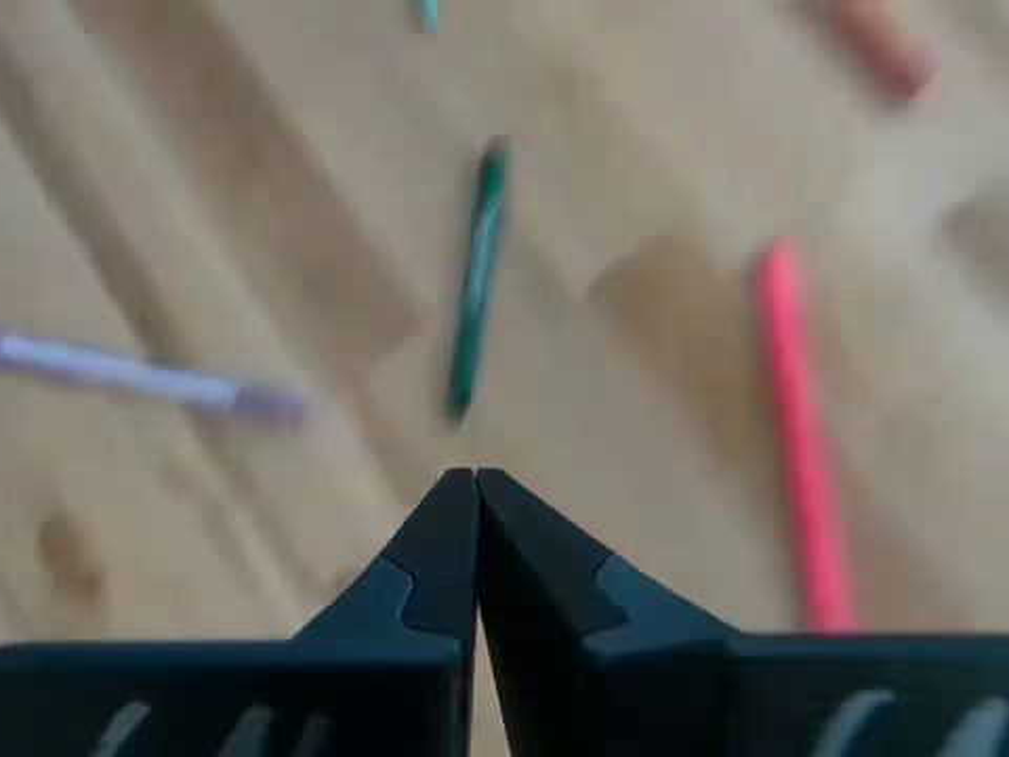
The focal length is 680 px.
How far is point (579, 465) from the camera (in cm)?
21.2
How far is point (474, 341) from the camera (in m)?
0.219
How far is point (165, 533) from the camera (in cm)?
23.1
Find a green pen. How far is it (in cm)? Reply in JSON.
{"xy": [490, 207], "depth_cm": 22.0}
